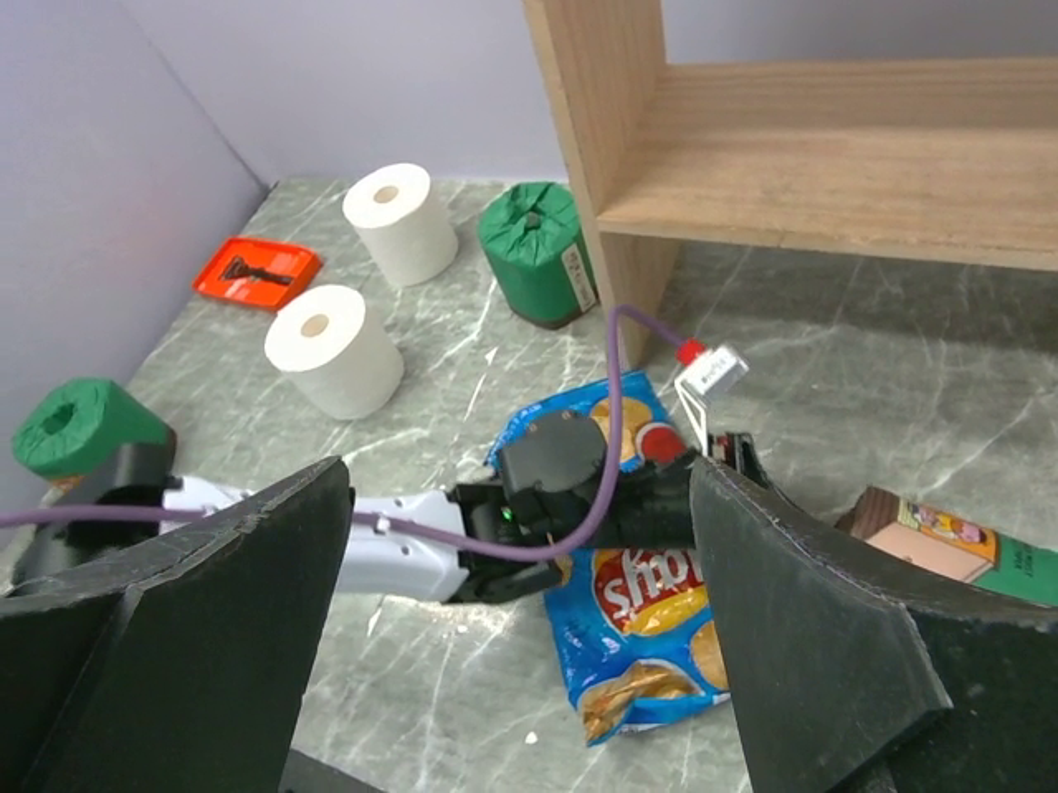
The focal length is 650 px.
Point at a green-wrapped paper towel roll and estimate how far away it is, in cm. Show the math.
Pixel: (531, 235)
Opposite edges: (518, 186), (553, 327)
Size in pixels = √((553 - 518)² + (327 - 186)²) = 145 px
Physical size ≈ 15.3 cm
Depth = focal length · physical size / size in pixels = 650 · 15.3 / 145 = 68.6 cm
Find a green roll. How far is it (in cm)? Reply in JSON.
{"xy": [90, 417], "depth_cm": 67.5}
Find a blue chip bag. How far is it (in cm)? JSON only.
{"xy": [630, 612], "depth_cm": 50.7}
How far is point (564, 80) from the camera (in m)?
0.403
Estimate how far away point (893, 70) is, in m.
0.496
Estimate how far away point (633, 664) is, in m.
0.476
